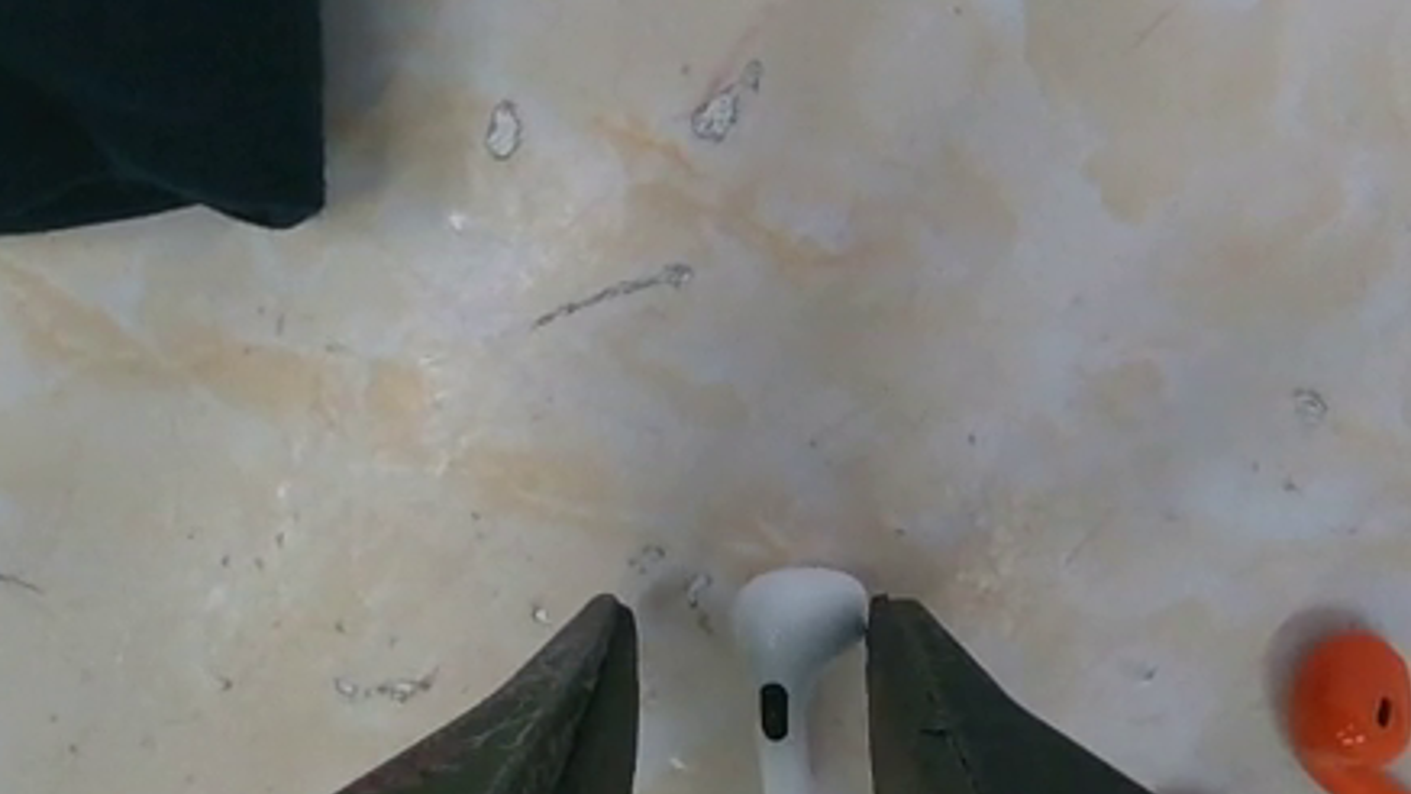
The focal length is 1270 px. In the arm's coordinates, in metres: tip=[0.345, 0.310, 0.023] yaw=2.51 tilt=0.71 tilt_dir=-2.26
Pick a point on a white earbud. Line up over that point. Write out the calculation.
White earbud: at (802, 614)
Spot straight below the gripper: (757, 604)
Gap right in the picture ≈ 0.006 m
Gap up in the picture ≈ -0.001 m
Picture right, in the arm's axes = (cos(yaw), sin(yaw)) = (cos(2.51), sin(2.51)) = (-0.807, 0.590)
Picture up, in the arm's axes = (-sin(yaw), cos(yaw)) = (-0.590, -0.807)
Move = gap right * picture right + gap up * picture up = 0.006 * (-0.807, 0.590) + (-0.001) * (-0.590, -0.807) = (-0.004, 0.004) m
New position = tip + move = (0.345, 0.310) + (-0.004, 0.004) = (0.341, 0.314) m
Length of the move = sqrt((-0.004)^2 + 0.004^2) = 0.006 m
Lined up before the move (within 0.02 m)? 0.006 < 0.02, so yes
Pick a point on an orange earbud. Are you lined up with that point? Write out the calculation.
Orange earbud: at (1354, 692)
Spot straight below the gripper: (757, 604)
Gap right in the picture ≈ 0.072 m
Gap up in the picture ≈ -0.009 m
Picture right, in the arm's axes = (cos(yaw), sin(yaw)) = (cos(2.51), sin(2.51)) = (-0.807, 0.590)
Picture up, in the arm's axes = (-sin(yaw), cos(yaw)) = (-0.590, -0.807)
Move = gap right * picture right + gap up * picture up = 0.072 * (-0.807, 0.590) + (-0.009) * (-0.590, -0.807) = (-0.053, 0.050) m
New position = tip + move = (0.345, 0.310) + (-0.053, 0.050) = (0.292, 0.360) m
Length of the move = sqrt((-0.053)^2 + 0.050^2) = 0.073 m
Lined up (within 0.02 m)? 0.073 >= 0.02, so no
